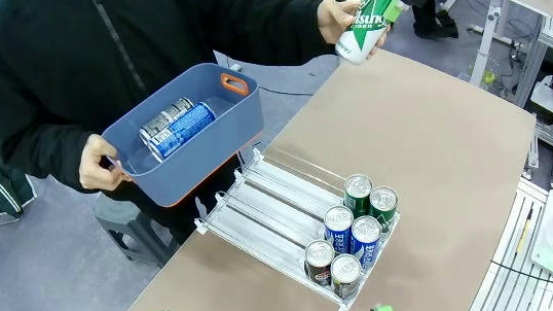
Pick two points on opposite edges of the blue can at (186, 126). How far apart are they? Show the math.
Real size ≈ 13.6 cm
Edges: (152, 153), (209, 108)
Size in pixels = √((209 − 152)² + (153 − 108)²) = 73 px
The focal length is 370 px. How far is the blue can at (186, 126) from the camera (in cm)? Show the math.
Distance from the camera = focal length × real size ÷ size in pixels = 370 × 13.6 ÷ 73 = 68.9 cm
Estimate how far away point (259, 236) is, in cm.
79.7
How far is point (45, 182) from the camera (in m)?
2.242
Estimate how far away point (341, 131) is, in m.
0.915
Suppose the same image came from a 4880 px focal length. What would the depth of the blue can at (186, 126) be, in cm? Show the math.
Distance from the camera = focal length × real size ÷ size in pixels = 4880 × 13.6 ÷ 73 = 909.2 cm
